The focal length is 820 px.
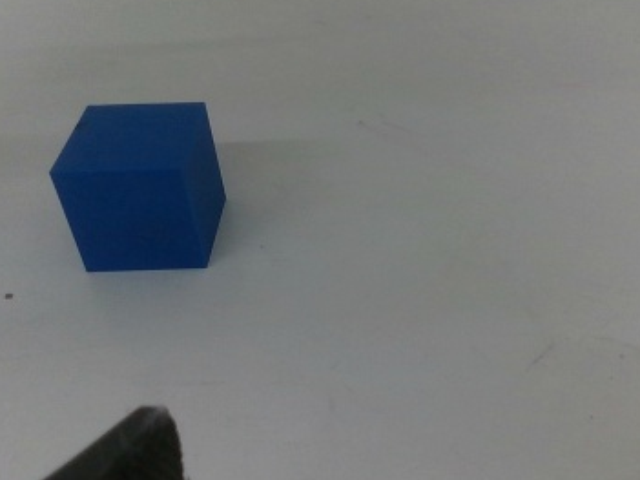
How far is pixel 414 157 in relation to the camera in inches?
15.93

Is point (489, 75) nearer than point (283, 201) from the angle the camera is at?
No

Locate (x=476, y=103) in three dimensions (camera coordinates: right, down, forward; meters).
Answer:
(0.084, -0.074, 0.439)

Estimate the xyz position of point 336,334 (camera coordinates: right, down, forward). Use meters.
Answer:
(0.006, 0.036, 0.316)

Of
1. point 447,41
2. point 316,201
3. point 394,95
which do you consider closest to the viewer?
point 316,201

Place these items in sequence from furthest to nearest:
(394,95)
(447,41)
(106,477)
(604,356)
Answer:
(447,41), (394,95), (604,356), (106,477)

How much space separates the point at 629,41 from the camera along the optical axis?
1.571 feet

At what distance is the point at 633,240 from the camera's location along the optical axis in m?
0.341

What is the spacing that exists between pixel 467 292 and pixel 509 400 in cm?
5.7

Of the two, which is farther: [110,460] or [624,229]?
[624,229]

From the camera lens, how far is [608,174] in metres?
0.379

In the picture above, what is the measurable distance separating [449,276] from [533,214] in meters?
0.056

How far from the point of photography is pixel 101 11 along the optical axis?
569 millimetres

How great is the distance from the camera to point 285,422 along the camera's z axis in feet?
0.940

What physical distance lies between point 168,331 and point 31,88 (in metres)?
0.230

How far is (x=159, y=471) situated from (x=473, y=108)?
1.170 feet

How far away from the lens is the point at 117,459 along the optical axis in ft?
0.322

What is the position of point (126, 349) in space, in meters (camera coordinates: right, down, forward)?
(-0.073, 0.042, 0.322)

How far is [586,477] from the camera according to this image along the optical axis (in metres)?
0.256

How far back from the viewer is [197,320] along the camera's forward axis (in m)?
0.330

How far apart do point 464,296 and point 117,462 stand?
9.54 inches

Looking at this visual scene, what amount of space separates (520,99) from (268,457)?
0.829 ft

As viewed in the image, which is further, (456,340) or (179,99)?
(179,99)
